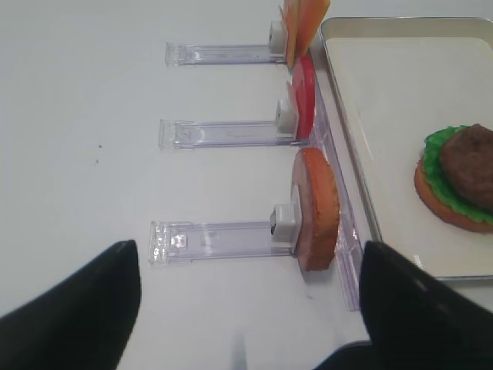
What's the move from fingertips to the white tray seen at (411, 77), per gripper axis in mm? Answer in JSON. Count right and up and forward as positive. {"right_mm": 210, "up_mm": 2, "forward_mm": 383}
